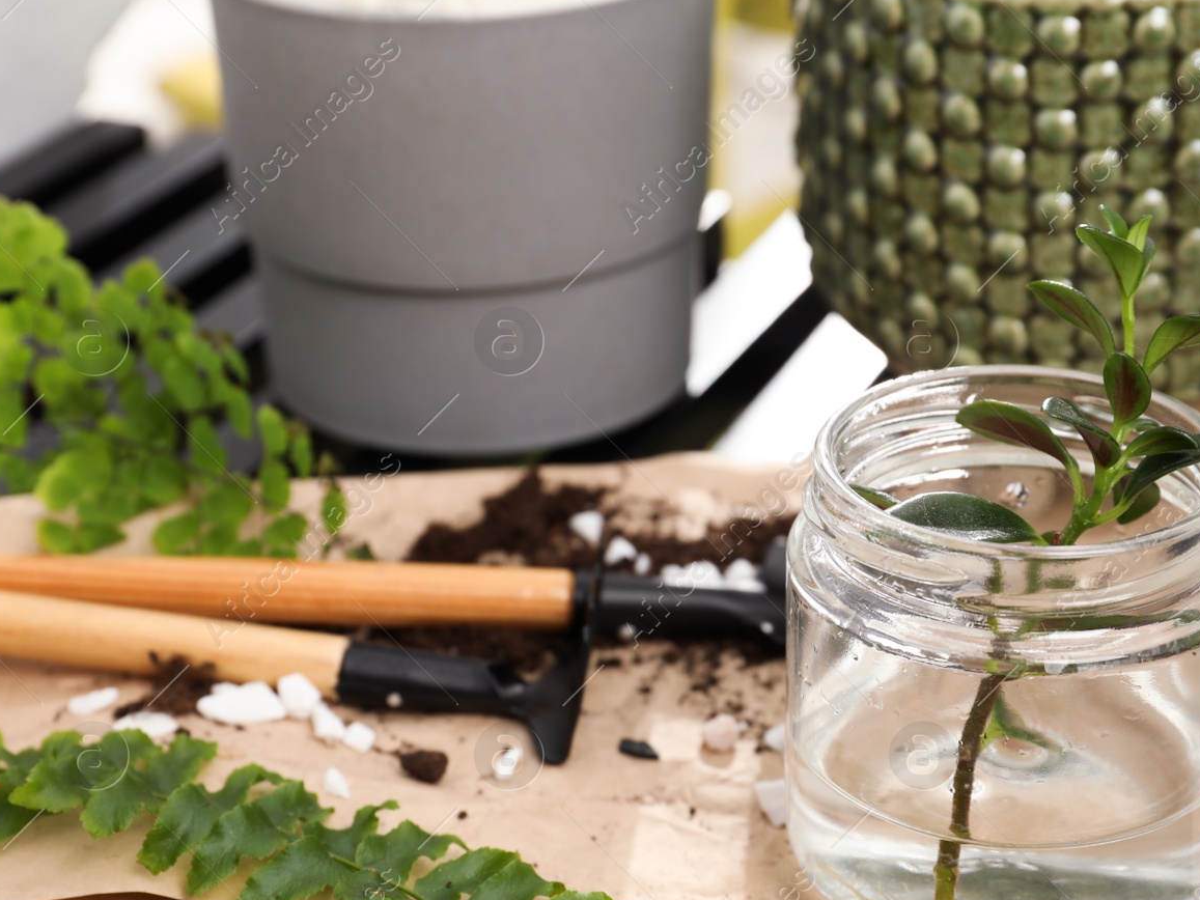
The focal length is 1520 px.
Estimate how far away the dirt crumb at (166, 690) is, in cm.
45.5
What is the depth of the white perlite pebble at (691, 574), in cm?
50.7
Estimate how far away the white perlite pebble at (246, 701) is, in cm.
44.3
